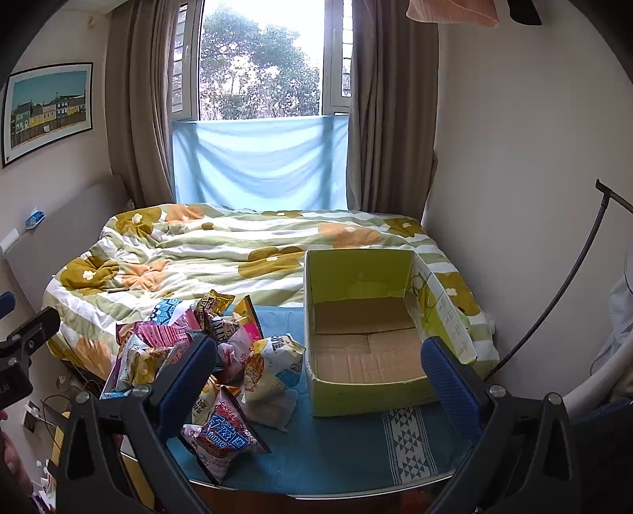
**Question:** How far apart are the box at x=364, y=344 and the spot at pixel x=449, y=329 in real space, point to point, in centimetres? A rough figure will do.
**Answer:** 17 cm

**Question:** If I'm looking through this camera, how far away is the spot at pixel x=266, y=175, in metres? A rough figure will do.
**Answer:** 1.55 m

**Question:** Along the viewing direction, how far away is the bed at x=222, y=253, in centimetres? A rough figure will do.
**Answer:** 103 cm

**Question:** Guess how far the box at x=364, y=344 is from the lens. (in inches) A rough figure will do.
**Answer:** 18 in

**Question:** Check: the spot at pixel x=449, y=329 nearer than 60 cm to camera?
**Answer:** yes

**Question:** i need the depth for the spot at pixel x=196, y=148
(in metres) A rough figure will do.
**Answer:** 1.38 m

